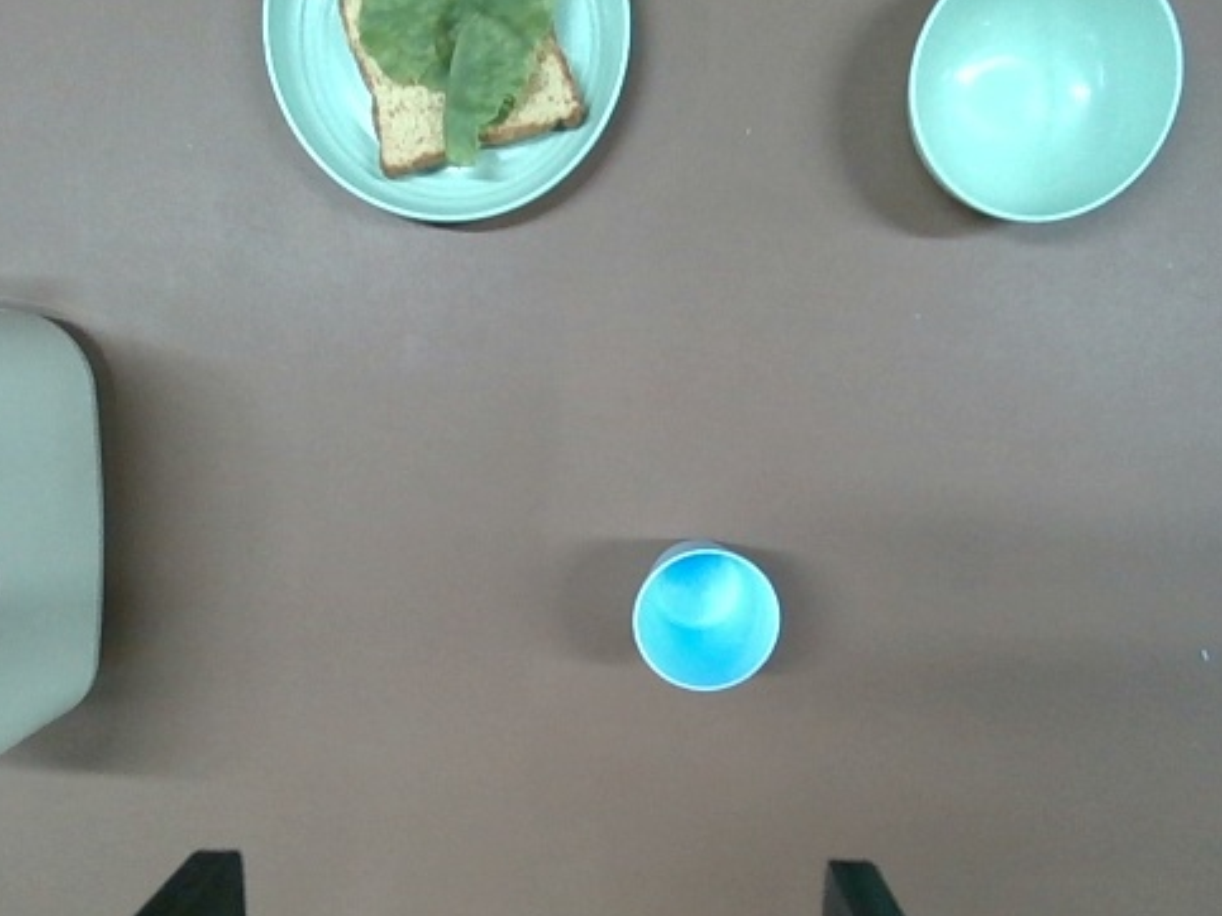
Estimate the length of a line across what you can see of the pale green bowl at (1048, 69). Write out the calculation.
True size: about 13.3 cm
Edge pixels: (909, 79), (1182, 79)
Apparent size = 1182 - 909 = 273 px
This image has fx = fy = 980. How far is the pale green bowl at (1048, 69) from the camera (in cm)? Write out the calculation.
Distance = focal length * true size / apparent size = 980 * 13.3 / 273 = 47.7 cm
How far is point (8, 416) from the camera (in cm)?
49.5
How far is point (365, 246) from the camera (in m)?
0.569
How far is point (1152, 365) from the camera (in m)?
0.564
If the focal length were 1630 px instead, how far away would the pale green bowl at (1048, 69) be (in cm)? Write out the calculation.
Distance = focal length * true size / apparent size = 1630 * 13.3 / 273 = 79.4 cm
